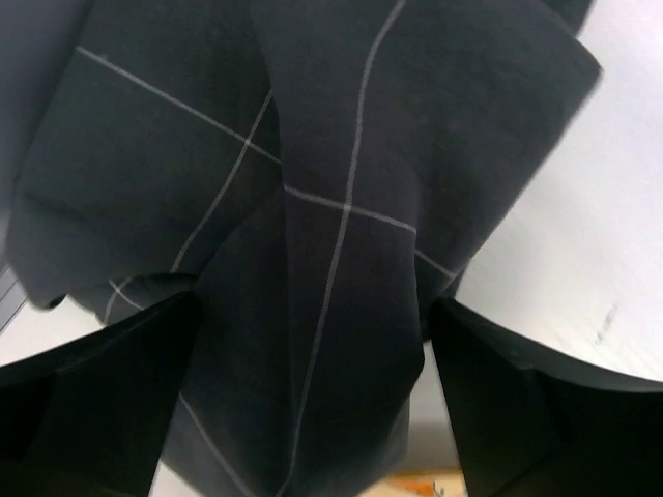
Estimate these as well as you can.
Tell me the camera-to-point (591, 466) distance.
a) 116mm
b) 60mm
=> b)
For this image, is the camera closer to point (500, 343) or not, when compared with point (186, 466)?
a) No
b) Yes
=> b)
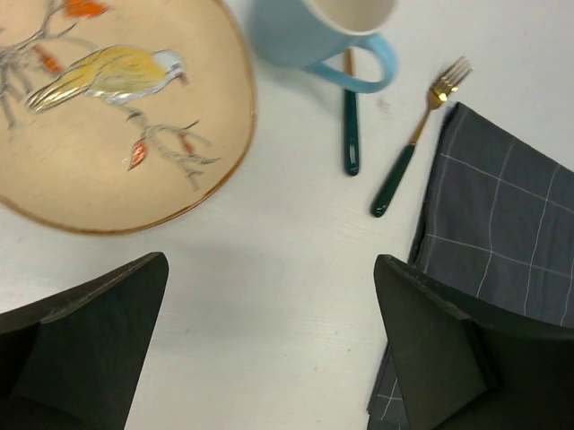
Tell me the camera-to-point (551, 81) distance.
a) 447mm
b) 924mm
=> a)
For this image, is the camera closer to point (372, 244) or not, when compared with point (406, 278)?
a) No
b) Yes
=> a)
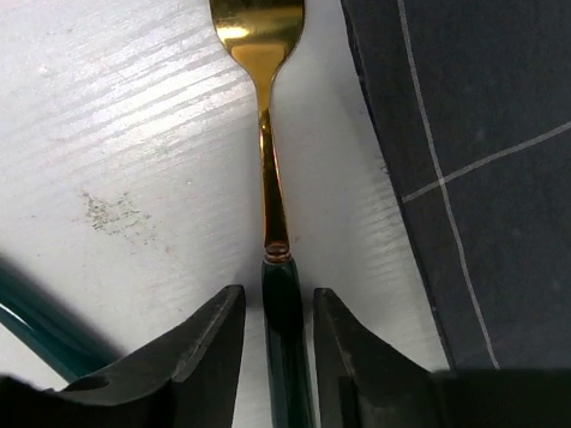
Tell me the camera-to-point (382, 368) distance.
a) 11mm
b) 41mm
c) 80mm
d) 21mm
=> c)
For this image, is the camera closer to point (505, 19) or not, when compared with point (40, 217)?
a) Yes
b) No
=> a)
